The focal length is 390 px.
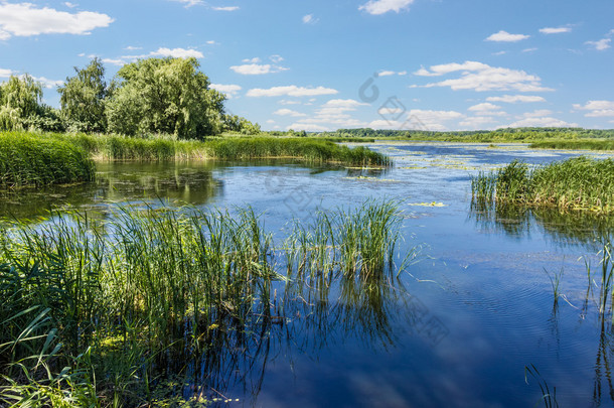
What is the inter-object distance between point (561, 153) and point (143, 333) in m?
47.3

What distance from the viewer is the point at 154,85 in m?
36.2

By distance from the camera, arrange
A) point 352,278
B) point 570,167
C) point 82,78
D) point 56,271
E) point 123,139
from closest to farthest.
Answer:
point 56,271
point 352,278
point 570,167
point 123,139
point 82,78

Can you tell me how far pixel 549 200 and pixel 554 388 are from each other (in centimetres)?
1054

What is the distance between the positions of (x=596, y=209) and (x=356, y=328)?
10.5 meters

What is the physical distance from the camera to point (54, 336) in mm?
2918

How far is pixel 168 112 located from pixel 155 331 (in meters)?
35.6

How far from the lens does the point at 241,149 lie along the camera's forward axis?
101 ft

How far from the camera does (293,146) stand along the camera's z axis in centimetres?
3148

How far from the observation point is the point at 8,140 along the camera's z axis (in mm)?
12633

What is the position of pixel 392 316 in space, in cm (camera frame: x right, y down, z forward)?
(105, 139, 483)

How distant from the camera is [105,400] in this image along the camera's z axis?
2809mm

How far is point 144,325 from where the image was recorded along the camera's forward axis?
3.94 m

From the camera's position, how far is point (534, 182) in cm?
1236

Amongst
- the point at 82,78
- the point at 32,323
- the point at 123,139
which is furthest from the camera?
the point at 82,78

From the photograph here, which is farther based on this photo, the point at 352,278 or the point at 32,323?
the point at 352,278

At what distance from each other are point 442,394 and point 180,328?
248 centimetres

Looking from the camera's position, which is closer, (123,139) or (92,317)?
(92,317)

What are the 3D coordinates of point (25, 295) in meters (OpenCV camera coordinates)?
(-2.22, 0.72, 3.08)

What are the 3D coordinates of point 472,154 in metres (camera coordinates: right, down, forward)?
(17.62, -5.25, 41.62)

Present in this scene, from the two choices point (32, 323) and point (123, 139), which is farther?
point (123, 139)

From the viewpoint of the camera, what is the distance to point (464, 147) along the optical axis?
63.4 metres

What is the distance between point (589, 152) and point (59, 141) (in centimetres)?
4752
